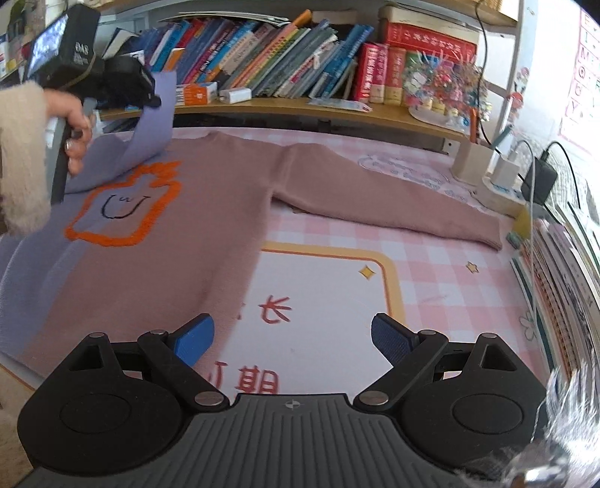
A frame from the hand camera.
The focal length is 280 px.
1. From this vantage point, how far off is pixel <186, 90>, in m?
0.480 metres
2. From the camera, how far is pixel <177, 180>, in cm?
33.5 centimetres
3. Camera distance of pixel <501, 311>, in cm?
21.1 centimetres
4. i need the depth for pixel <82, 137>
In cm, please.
18.5 centimetres
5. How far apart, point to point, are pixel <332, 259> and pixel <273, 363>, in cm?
11.1 centimetres
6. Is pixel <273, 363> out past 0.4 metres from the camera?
No
